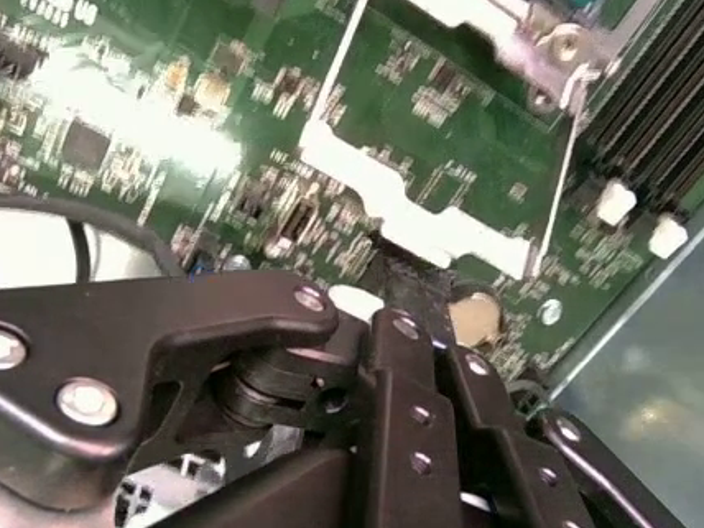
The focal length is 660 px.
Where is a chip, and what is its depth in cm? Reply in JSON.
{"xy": [86, 145], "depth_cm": 17.5}
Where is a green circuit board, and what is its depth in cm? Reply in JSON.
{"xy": [160, 112], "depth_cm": 17.2}
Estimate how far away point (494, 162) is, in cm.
18.5
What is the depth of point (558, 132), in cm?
18.1
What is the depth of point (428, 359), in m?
0.117
